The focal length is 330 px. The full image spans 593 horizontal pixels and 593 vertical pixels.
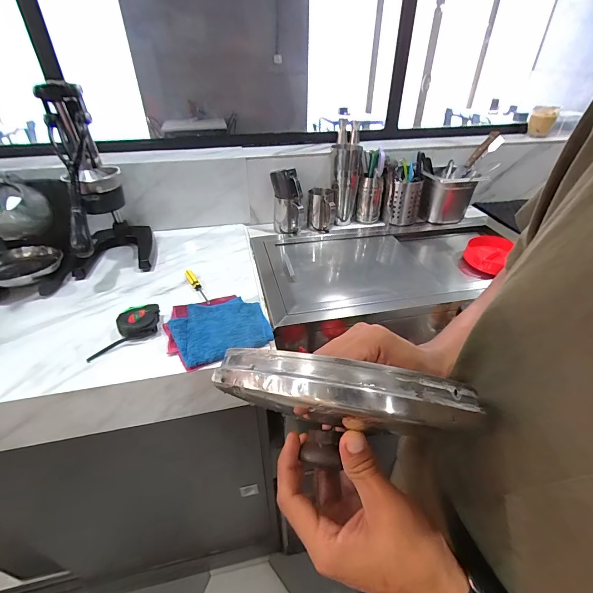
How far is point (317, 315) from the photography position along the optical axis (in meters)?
0.679

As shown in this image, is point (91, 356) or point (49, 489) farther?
point (49, 489)

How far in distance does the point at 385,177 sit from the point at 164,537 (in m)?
1.258

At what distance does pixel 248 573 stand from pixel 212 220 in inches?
45.34

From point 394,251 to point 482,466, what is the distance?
2.901 feet

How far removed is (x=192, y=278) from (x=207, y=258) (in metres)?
0.131

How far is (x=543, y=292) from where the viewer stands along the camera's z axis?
223mm

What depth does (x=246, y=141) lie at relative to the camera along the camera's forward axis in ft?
3.290

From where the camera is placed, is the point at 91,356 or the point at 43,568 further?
the point at 43,568

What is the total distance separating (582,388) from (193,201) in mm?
950

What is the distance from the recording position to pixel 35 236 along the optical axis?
2.504 feet

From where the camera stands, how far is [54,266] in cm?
72.3

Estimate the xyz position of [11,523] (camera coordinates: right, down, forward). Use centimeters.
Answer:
(-68.2, 54.4, 79.7)

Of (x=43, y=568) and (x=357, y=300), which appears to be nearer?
(x=357, y=300)

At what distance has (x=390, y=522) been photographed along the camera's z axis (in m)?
0.215

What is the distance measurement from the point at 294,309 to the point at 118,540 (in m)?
0.888

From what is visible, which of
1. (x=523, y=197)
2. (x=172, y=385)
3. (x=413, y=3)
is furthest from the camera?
(x=523, y=197)

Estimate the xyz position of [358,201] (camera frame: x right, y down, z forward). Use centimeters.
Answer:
(18.9, -29.1, 101.5)

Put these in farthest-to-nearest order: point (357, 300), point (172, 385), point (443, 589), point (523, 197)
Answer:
1. point (523, 197)
2. point (357, 300)
3. point (172, 385)
4. point (443, 589)

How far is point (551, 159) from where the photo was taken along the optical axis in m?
1.088

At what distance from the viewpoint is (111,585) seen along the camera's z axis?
1.012 m

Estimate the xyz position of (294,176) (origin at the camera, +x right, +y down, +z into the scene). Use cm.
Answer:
(-0.5, -33.2, 91.7)

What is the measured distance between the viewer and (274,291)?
90.8cm
